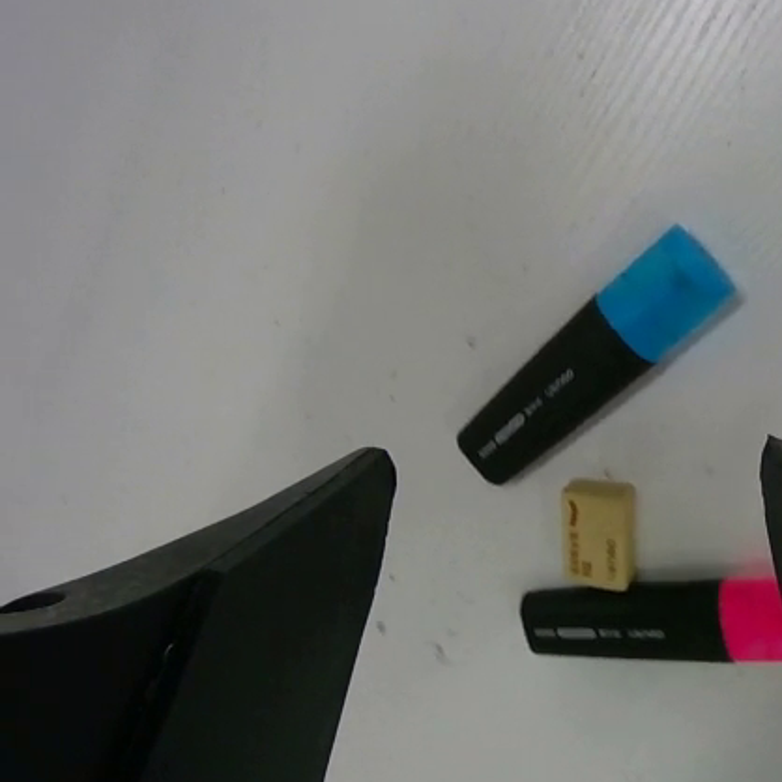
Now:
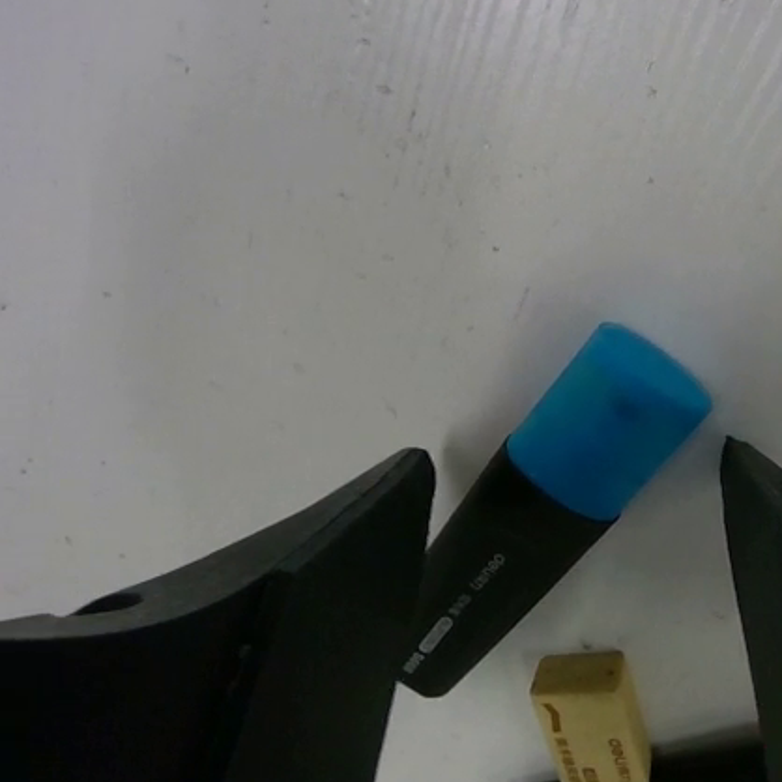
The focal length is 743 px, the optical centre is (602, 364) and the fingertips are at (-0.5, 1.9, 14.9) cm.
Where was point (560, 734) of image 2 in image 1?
[574, 528]
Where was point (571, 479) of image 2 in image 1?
[633, 323]
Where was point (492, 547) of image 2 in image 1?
[566, 365]
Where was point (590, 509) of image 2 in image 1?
[639, 348]
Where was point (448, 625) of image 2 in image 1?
[520, 421]
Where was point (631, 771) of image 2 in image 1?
[616, 571]
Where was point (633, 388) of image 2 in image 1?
[688, 268]
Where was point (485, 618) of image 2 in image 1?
[546, 425]
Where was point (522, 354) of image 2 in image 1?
[621, 243]
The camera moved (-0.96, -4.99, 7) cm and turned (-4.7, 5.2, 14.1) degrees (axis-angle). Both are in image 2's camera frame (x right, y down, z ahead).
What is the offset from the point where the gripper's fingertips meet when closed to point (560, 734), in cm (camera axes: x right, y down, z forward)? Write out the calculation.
In image 1: (574, 528)
Lens distortion: small
With the camera's turn undone = (574, 528) rotated by (4.7, -5.2, -14.1) degrees = (541, 476)
Parallax in y = 476 - 734 = -258 px
Pixels from centre = 476 - 364 = 112 px
Depth = (focal length × move down - pixels from centre × move ahead) / parallax = (743 × (-4.99) - 112 × 7) / (-258) = (-3707.57 - 784) / (-258) = -4491.57 / (-258) = 17.4 cm
Right of the camera = (x - centre x) × depth / focal length = (560 - 602) × 17.4 / 743 = -1.0 cm
Down from the camera = (y - centre y) × depth / focal length = (734 - 364) × 17.4 / 743 = 8.7 cm
From the fingertips = (right, down, depth) - fingertips = (-1.0, 8.7, 17.4) - (-0.5, 1.9, 14.9) = (-0.5, 6.8, 2.5) cm
Between the fingers? no
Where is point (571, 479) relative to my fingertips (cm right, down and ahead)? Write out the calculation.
In image 1: (633, 323)
Lens distortion: small
With the camera's turn undone = (633, 323) rotated by (4.7, -5.2, -14.1) degrees = (548, 264)
Parallax in y = 264 - 479 = -215 px
Pixels from centre = 264 - 364 = -100 px
Depth = (focal length × move down - pixels from centre × move ahead) / parallax = (743 × (-4.99) - (-100) × 7) / (-215) = (-3707.57 - (-700)) / (-215) = -3007.57 / (-215) = 14.0 cm
Right of the camera = (x - centre x) × depth / focal length = (571 - 602) × 14.0 / 743 = -0.6 cm
Down from the camera = (y - centre y) × depth / focal length = (479 - 364) × 14.0 / 743 = 2.2 cm
From the fingertips = (right, down, depth) - fingertips = (-0.6, 2.2, 14.0) - (-0.5, 1.9, 14.9) = (-0.1, 0.3, -0.9) cm
Between the fingers? yes
